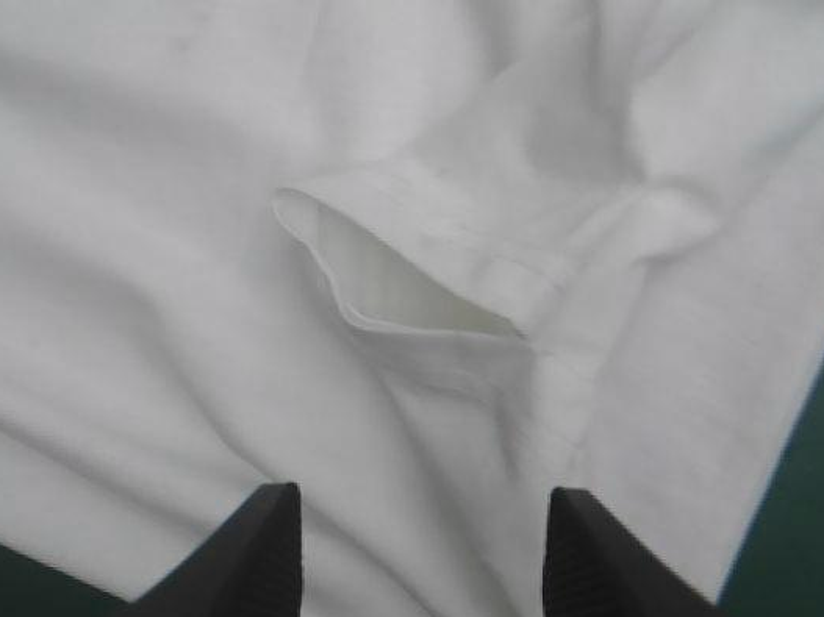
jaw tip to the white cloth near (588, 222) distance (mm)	114
